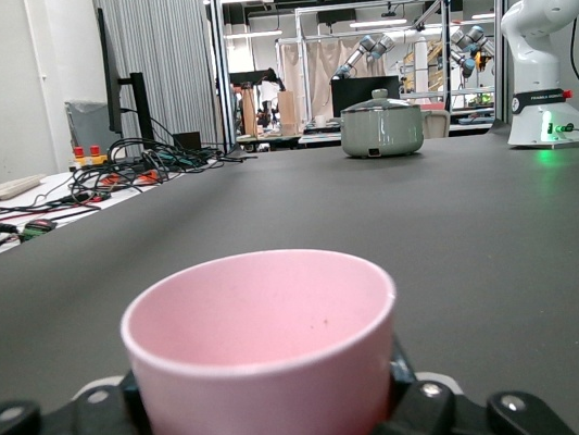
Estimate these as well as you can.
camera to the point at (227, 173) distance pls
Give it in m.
It's 1.155 metres away.

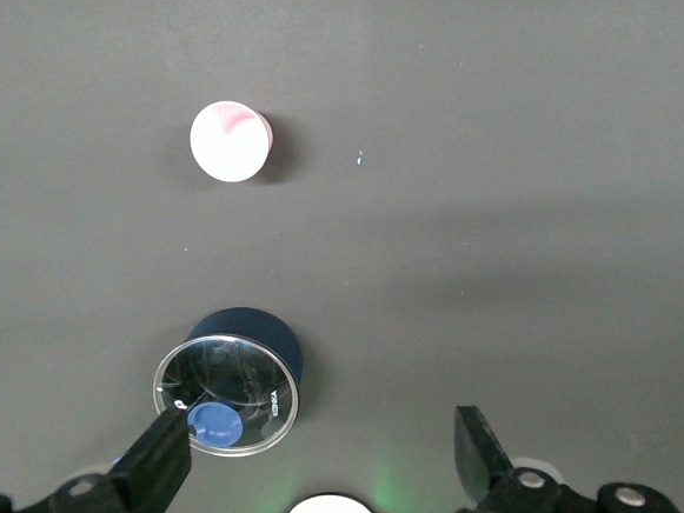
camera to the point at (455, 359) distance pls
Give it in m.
It's 0.606 metres away.

